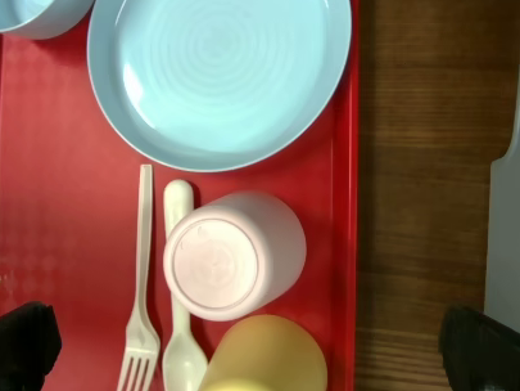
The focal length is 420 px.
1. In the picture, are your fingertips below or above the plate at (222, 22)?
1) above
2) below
2)
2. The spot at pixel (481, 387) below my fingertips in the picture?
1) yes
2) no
1)
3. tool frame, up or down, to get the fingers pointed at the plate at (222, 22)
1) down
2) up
2)
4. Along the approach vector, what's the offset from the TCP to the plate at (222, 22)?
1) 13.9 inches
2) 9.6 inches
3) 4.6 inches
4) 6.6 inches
2)
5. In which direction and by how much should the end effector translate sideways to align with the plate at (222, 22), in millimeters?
20 millimeters to the left
